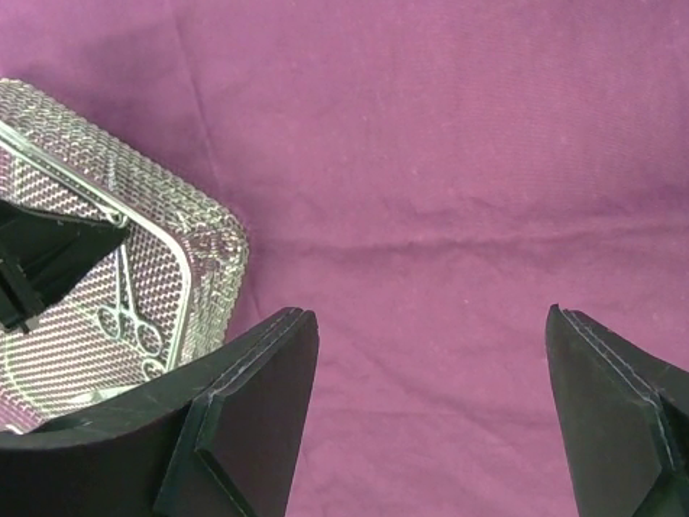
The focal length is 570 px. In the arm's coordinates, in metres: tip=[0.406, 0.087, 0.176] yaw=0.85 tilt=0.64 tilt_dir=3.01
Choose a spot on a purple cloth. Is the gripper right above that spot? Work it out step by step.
Purple cloth: at (471, 112)
Spot straight below the gripper: (548, 176)
Error right in the picture ≈ -0.043 m
Error up in the picture ≈ 0.030 m
Picture right, in the arm's axes = (cos(yaw), sin(yaw)) = (cos(0.85), sin(0.85)) = (0.660, 0.751)
Picture up, in the arm's axes = (-sin(yaw), cos(yaw)) = (-0.751, 0.660)
Move = error right · picture right + error up · picture up = -0.043 · (0.660, 0.751) + 0.030 · (-0.751, 0.660) = (-0.051, -0.012) m
New position = tip + move = (0.406, 0.087) + (-0.051, -0.012) = (0.355, 0.075) m
Distance to move = √((-0.051)² + (-0.012)²) = 0.052 m
Lined up (within 0.02 m)? 0.052 ≥ 0.02, so no
